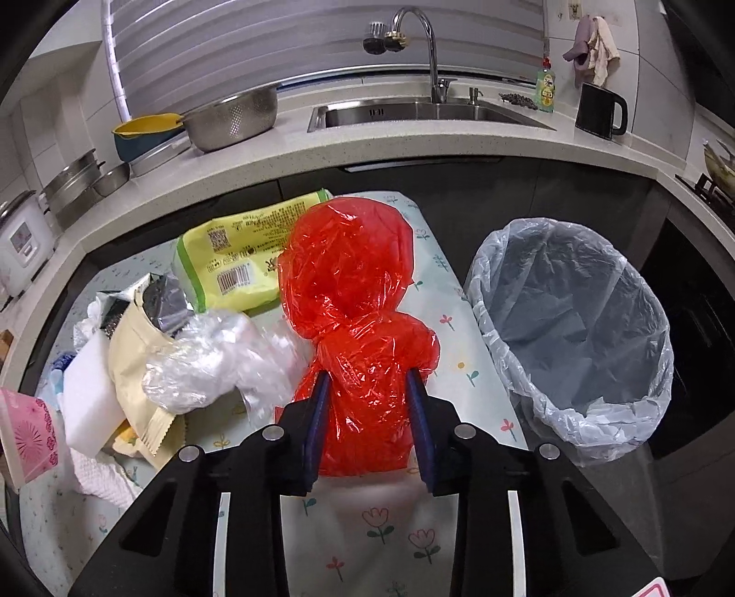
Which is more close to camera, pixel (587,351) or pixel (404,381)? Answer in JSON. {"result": "pixel (404,381)"}
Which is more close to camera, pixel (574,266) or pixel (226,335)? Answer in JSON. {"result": "pixel (226,335)"}
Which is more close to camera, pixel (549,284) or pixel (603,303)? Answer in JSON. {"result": "pixel (603,303)"}
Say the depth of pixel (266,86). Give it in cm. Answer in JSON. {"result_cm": 46.5}
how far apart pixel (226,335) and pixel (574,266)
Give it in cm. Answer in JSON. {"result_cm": 38.3}
